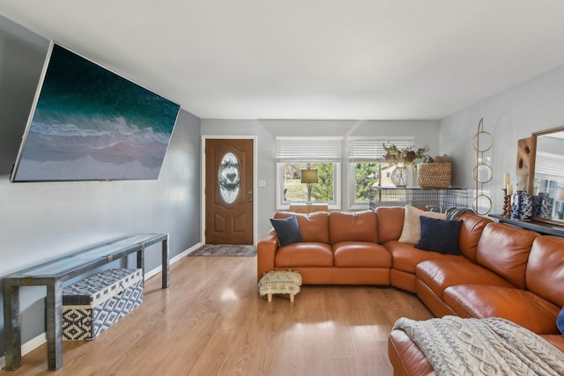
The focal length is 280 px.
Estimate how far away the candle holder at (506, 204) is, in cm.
321.3
